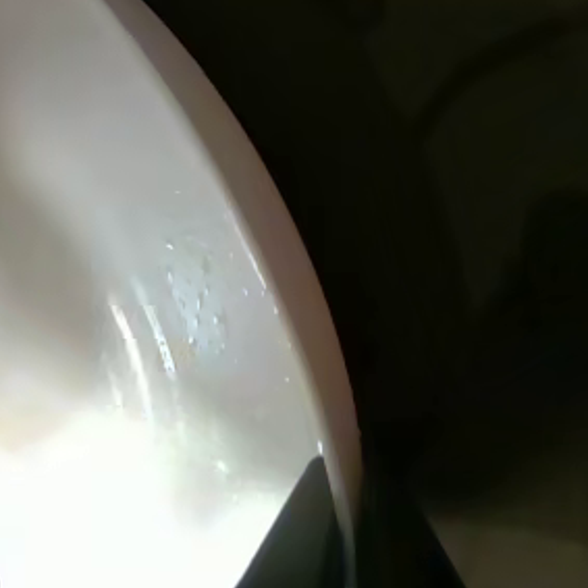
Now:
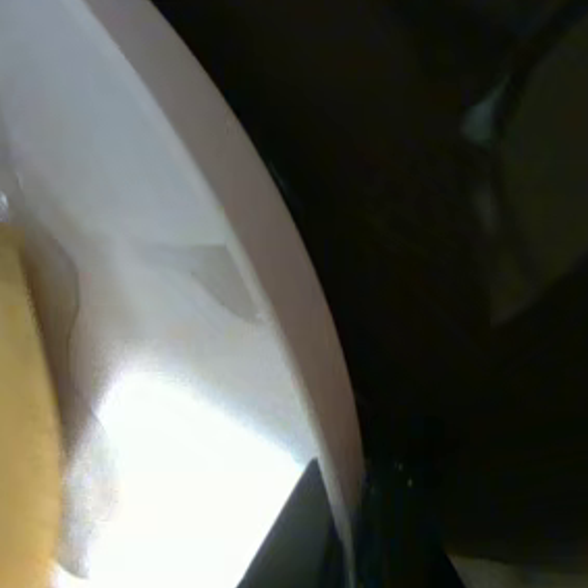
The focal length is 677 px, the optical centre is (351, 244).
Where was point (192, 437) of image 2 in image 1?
[111, 545]
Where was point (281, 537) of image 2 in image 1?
on the gripper
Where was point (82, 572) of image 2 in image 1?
out of view
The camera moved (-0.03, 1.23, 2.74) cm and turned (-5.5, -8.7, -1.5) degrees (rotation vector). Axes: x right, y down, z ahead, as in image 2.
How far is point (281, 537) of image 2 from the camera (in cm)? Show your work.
Same point in image 1: it moves with the camera, so can't triangulate
Estimated depth: about 7.0 cm
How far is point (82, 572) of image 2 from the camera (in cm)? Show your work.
Same point in image 1: out of view, so can't triangulate
Estimated depth: about 13.8 cm
